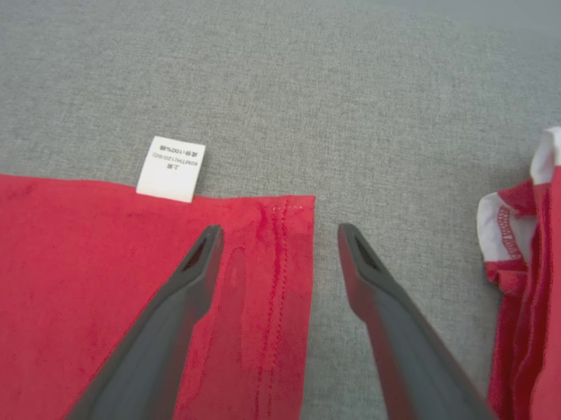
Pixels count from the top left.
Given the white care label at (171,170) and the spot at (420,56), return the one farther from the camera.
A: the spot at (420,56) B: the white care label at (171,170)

A

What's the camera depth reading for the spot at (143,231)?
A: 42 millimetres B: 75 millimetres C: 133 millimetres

C

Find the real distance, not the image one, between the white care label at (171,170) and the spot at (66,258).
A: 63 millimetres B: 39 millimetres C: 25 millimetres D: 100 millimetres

A

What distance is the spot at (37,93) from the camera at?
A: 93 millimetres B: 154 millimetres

B

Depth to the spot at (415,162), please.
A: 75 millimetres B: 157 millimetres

B

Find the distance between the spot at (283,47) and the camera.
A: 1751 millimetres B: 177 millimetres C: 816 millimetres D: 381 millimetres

B

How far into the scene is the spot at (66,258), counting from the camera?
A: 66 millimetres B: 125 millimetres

B

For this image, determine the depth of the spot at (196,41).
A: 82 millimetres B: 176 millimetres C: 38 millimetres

B

